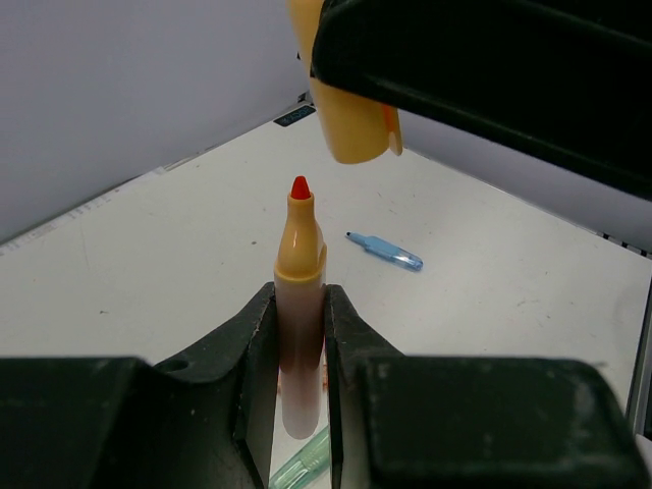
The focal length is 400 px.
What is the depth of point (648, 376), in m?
0.471
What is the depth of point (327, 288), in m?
0.135
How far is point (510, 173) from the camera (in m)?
0.738
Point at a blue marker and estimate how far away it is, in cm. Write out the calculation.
Position in the image: (374, 245)
Edge pixels: (346, 233), (422, 266)
Apparent span = sqrt((422 - 346)**2 + (266 - 233)**2) = 83 px
Actual span ~ 11.7 cm
Depth = focal length * actual span / apparent span = 400 * 11.7 / 83 = 56.4 cm
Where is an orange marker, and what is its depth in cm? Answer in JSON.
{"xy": [300, 267], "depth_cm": 11.2}
